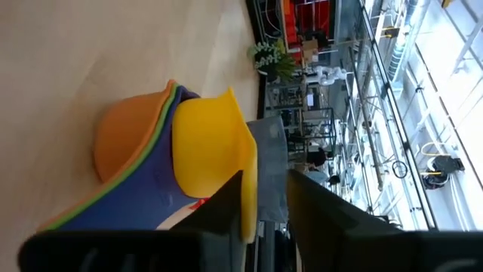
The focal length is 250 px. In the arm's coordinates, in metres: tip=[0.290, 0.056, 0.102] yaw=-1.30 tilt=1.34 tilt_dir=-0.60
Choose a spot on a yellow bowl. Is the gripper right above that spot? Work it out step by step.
Yellow bowl: pixel (213, 140)
Where the gripper would land: (160, 183)
Gap right in the picture ≈ 0.011 m
Gap up in the picture ≈ 0.024 m
Picture right, in the arm's axes = (cos(yaw), sin(yaw)) = (cos(-1.30), sin(-1.30)) = (0.267, -0.964)
Picture up, in the arm's axes = (-sin(yaw), cos(yaw)) = (0.964, 0.267)
Move = gap right · picture right + gap up · picture up = 0.011 · (0.267, -0.964) + 0.024 · (0.964, 0.267) = (0.026, -0.004) m
New position = tip + move = (0.290, 0.056) + (0.026, -0.004) = (0.316, 0.052) m
Distance to move = √(0.026² + (-0.004)²) = 0.026 m
Lined up (within 0.02 m)? 0.026 ≥ 0.02, so no
